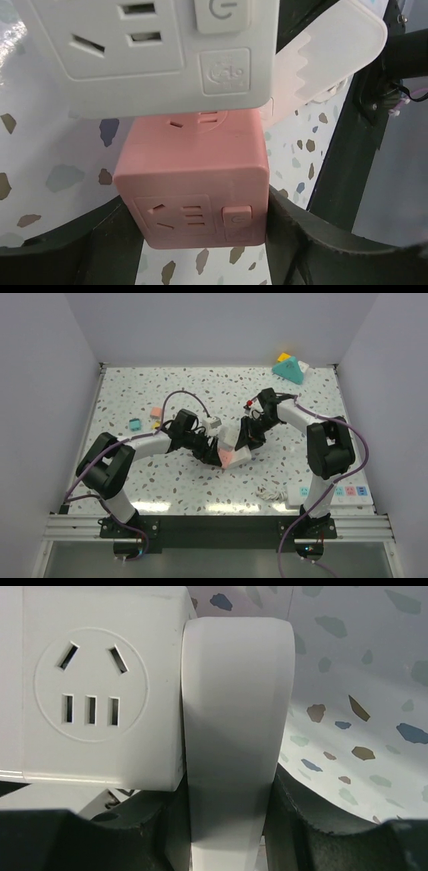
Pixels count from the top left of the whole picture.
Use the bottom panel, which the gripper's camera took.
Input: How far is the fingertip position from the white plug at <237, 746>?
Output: 5.4 centimetres.
